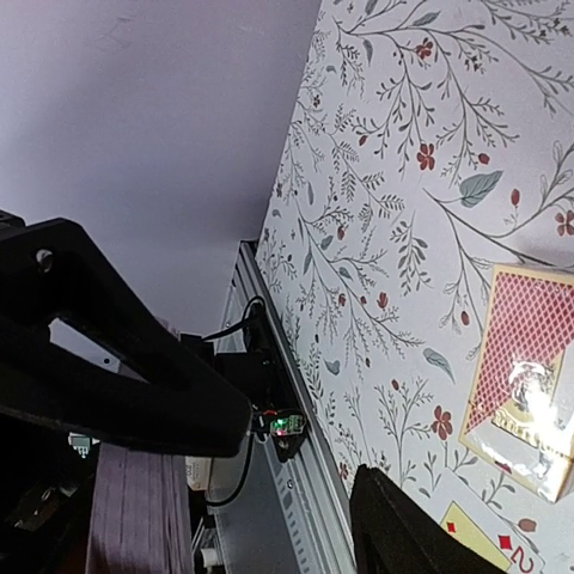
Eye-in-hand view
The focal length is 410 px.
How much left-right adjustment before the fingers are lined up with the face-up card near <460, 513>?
Right 130 millimetres
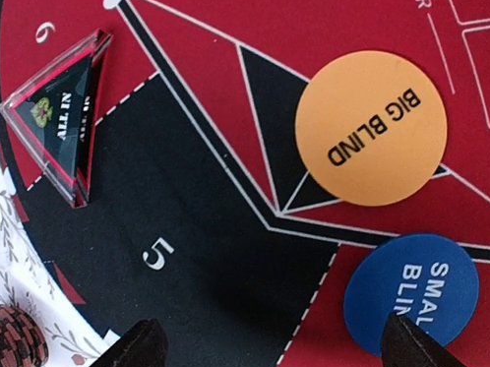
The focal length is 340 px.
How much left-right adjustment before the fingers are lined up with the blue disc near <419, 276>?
Right 49 millimetres
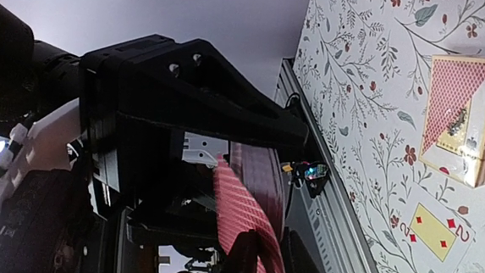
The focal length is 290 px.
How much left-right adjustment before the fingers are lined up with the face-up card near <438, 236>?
Right 154 millimetres
